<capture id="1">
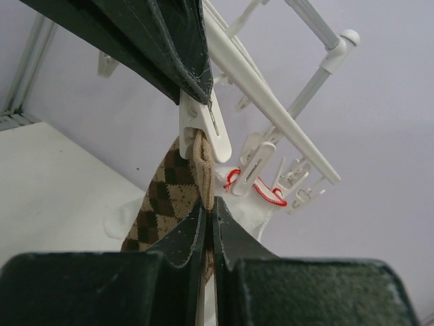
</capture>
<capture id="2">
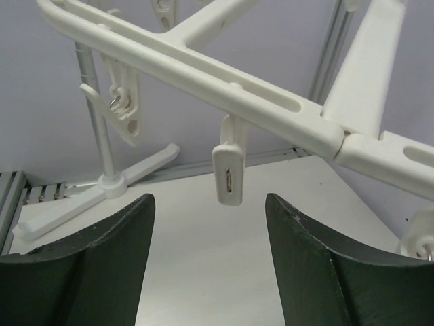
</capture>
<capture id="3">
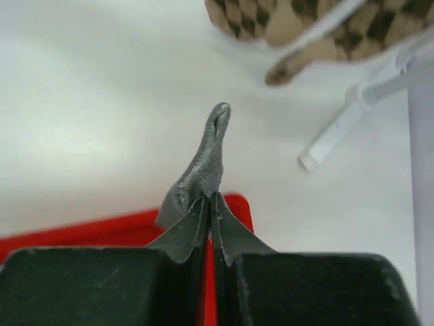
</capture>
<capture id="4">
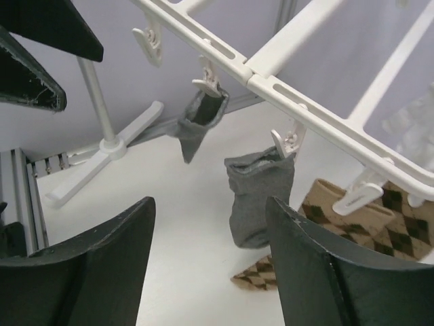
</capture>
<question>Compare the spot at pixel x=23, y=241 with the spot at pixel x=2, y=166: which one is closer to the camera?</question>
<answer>the spot at pixel x=23, y=241</answer>
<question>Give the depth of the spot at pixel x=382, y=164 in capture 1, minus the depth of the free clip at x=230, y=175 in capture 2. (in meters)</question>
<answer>0.458 metres</answer>
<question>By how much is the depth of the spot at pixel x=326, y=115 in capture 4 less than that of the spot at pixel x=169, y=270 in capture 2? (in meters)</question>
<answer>0.247 metres</answer>
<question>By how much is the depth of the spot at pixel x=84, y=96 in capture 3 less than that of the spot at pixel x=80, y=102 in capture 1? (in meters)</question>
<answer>0.314 metres</answer>
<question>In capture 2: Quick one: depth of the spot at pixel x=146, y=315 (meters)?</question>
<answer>0.386 metres</answer>
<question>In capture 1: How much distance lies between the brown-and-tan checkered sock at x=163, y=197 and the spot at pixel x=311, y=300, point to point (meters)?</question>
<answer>0.141 metres</answer>
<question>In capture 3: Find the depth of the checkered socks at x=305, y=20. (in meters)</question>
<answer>0.229 metres</answer>
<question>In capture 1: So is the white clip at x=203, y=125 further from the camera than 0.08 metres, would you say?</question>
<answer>yep</answer>
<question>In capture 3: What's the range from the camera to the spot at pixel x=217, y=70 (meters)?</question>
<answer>0.400 metres</answer>
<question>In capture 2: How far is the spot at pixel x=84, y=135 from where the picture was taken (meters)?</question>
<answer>0.589 metres</answer>
